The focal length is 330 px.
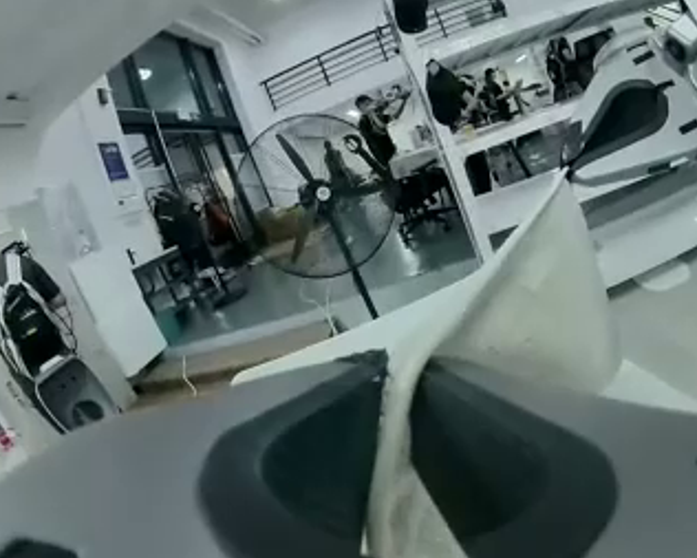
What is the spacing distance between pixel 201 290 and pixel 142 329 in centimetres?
133.7

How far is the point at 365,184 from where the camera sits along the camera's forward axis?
1569mm

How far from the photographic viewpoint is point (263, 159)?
144.5 centimetres

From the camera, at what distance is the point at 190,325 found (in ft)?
10.92

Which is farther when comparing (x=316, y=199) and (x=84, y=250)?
(x=84, y=250)

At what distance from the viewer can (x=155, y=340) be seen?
2.88 meters

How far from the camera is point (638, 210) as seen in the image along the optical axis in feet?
5.39

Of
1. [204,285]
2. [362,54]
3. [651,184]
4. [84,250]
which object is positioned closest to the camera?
[651,184]

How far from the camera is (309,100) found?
6905 millimetres

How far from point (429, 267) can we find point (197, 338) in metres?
2.07

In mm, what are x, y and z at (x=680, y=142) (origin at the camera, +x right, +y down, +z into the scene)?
(217, -77, 142)

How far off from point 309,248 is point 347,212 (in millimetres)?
251

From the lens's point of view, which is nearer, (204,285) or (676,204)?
(676,204)

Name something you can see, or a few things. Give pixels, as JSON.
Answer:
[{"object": "towel", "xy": [539, 303]}]

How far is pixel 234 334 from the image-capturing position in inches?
105.50

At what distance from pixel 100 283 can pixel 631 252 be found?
3.71 meters

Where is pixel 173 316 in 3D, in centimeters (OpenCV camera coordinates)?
(-165.9, 40.2, 311.7)

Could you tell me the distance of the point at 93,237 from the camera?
272.1 cm
